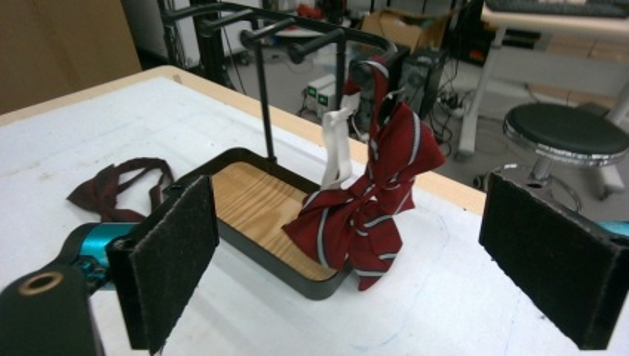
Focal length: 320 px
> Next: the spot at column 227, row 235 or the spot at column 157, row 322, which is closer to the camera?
The spot at column 157, row 322
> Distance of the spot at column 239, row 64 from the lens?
231.3 cm
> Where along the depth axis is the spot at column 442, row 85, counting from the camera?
213.3 cm
